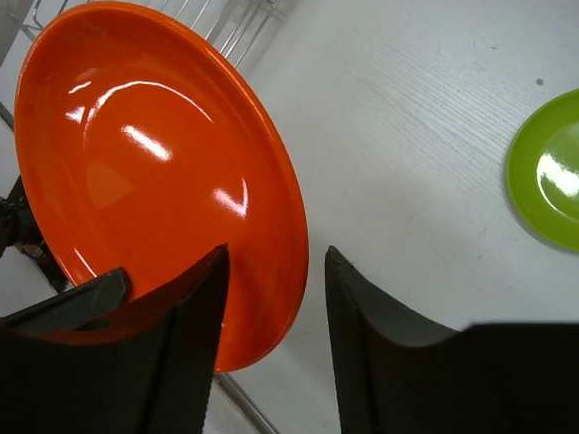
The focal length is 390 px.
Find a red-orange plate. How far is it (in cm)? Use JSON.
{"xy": [154, 158], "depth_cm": 16.6}
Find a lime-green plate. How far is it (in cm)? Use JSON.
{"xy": [560, 154], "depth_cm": 36.5}
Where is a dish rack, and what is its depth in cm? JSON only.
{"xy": [238, 19], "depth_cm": 50.4}
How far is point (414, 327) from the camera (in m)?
0.074
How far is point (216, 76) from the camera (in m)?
0.128
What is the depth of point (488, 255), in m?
0.391
